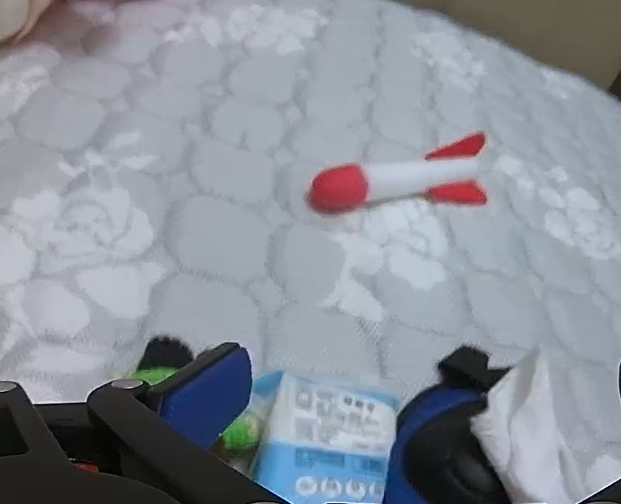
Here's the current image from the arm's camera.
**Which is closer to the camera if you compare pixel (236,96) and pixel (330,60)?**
Pixel (236,96), I think.

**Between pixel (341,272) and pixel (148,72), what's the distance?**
About 25 cm apart.

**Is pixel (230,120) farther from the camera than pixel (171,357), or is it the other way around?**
Pixel (230,120) is further away.

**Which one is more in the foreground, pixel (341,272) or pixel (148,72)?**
Pixel (341,272), it seems.

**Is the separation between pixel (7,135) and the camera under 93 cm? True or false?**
True

